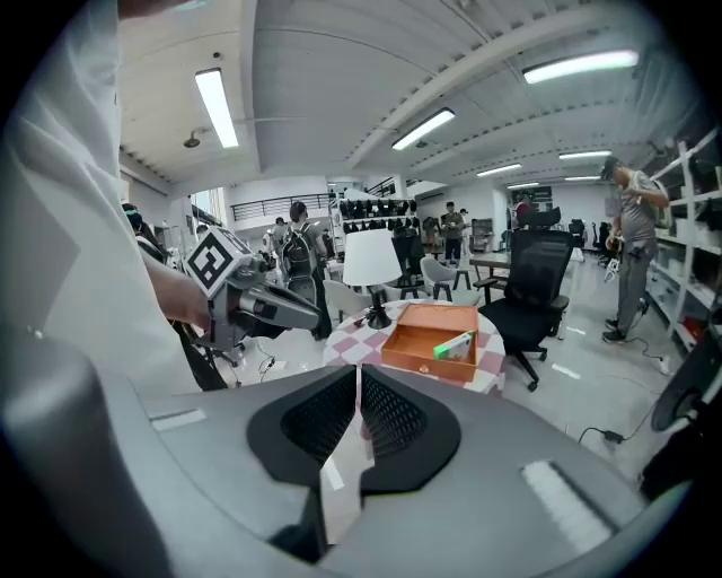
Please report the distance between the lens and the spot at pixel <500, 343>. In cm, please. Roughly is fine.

Around 41 cm.

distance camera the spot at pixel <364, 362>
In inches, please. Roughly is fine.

Maybe 19 in.

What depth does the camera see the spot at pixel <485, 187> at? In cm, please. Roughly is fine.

Maybe 460 cm.

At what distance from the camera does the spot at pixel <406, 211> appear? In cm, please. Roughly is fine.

The depth is 391 cm.

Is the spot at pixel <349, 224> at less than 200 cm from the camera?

no

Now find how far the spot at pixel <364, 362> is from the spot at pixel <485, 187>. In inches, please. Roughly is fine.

269 in

